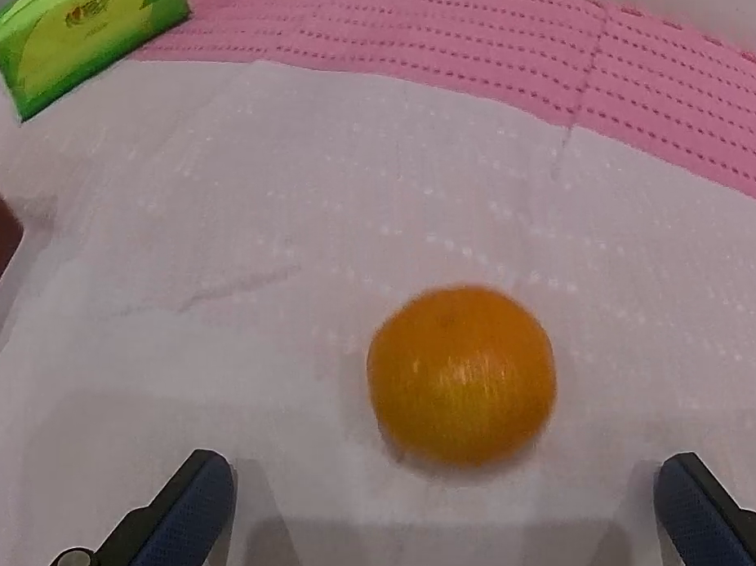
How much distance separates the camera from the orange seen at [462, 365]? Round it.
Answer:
9 centimetres
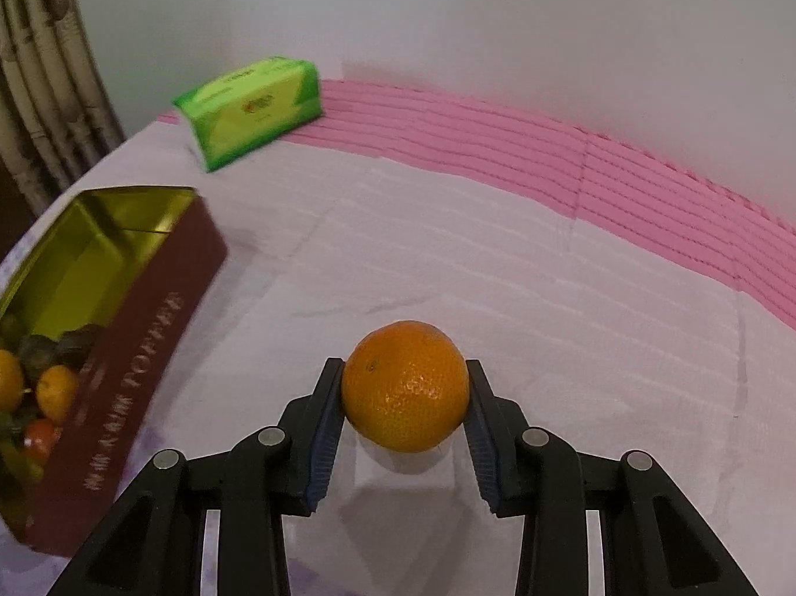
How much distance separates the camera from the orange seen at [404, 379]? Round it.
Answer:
9 centimetres
